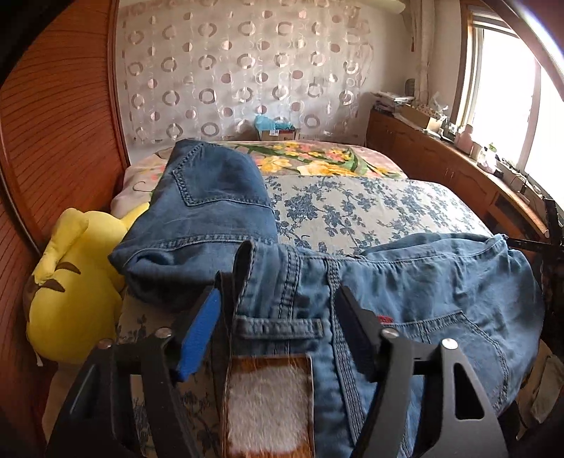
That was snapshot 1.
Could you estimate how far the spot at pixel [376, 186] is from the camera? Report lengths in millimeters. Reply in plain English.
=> Close to 369mm.
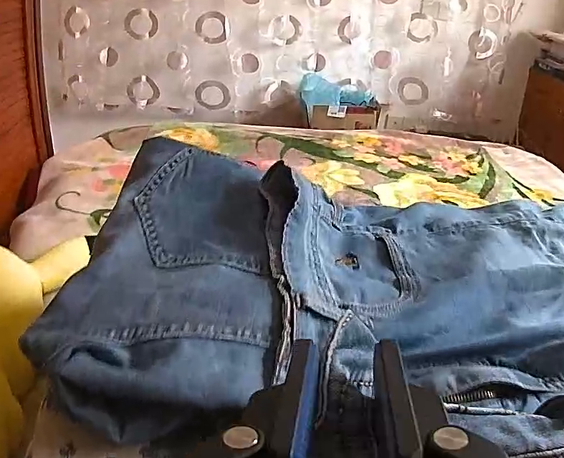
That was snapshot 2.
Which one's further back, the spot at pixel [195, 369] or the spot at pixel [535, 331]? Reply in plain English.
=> Looks like the spot at pixel [535, 331].
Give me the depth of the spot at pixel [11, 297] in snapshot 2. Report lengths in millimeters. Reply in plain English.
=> That's 432mm.
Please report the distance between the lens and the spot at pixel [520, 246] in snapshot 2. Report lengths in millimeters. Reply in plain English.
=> The spot at pixel [520, 246] in snapshot 2 sits about 351mm away.
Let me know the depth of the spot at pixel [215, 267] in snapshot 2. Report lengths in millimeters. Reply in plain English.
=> Somewhere near 271mm.
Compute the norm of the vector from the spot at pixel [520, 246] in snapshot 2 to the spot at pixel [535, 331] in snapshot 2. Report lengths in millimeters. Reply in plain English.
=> About 116mm apart.
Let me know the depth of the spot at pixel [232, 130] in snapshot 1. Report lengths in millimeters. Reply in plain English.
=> 1650mm or so.
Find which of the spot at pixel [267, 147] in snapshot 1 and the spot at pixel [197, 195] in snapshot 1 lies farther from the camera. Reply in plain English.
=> Looks like the spot at pixel [267, 147] in snapshot 1.
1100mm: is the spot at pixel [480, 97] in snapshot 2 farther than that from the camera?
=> yes
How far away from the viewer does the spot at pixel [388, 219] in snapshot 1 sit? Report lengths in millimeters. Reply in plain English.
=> It's about 298mm away.
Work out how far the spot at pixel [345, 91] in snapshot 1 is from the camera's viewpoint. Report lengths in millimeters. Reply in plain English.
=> 1521mm or so.
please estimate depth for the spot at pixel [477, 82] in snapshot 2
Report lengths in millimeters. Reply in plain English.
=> I'd say 1809mm.
